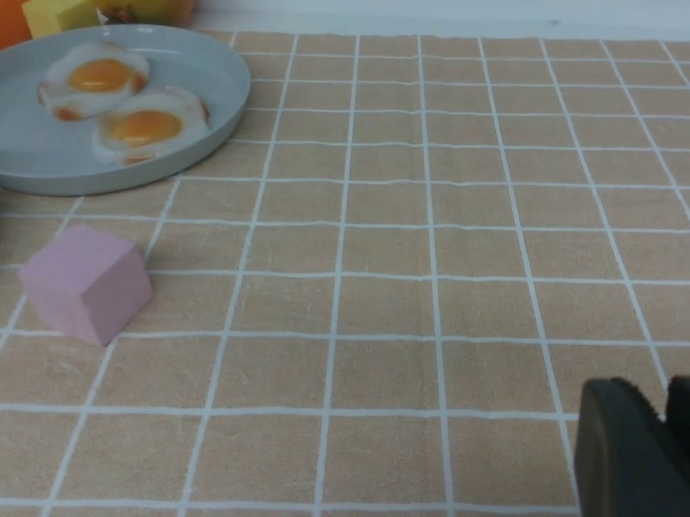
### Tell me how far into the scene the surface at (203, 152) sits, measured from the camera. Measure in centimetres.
38.7

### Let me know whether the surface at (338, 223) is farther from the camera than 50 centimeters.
No.

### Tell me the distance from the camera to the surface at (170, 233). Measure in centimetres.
34.9

